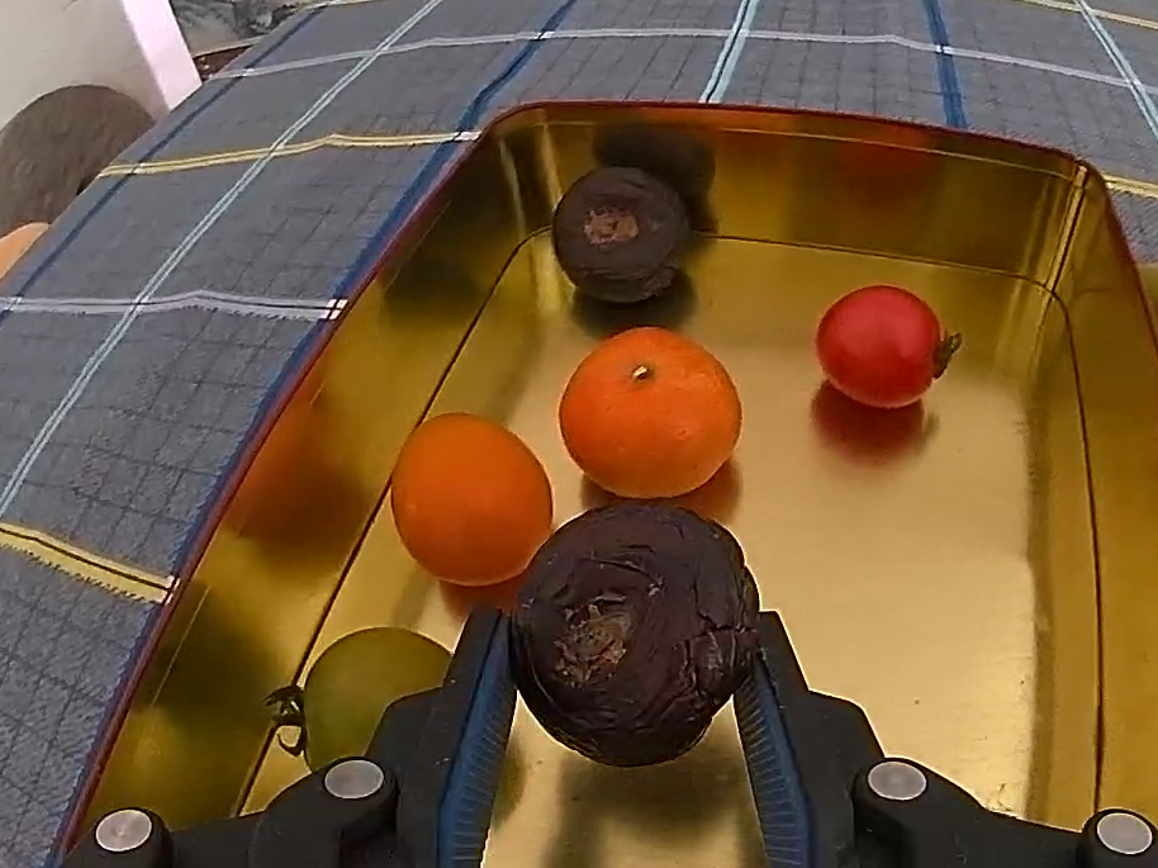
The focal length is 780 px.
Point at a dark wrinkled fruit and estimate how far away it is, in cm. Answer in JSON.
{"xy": [636, 632], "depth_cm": 10.1}
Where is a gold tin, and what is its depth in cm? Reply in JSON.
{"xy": [1143, 586], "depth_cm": 12.6}
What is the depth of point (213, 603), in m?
0.13
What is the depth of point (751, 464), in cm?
19.0
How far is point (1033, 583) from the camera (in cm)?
15.9
